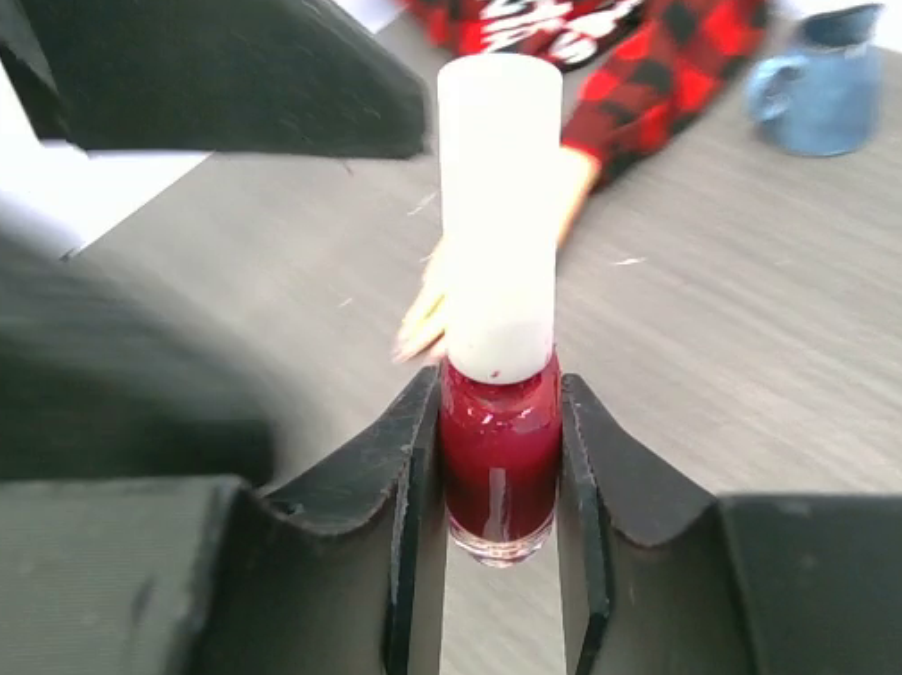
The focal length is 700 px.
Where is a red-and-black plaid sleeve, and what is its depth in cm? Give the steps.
Pixel: (704, 20)
Endpoints: (637, 27), (721, 88)
Size in the image = √((721 − 637)² + (88 − 27)²) = 104 px
True size ≈ 9.0 cm
Depth = focal length × true size ÷ size in the image = 700 × 9.0 ÷ 104 = 60.6 cm
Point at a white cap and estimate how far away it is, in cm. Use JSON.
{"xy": [499, 99], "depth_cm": 8.3}
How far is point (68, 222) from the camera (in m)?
0.693
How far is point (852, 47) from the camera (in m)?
0.502
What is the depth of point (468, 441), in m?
0.108
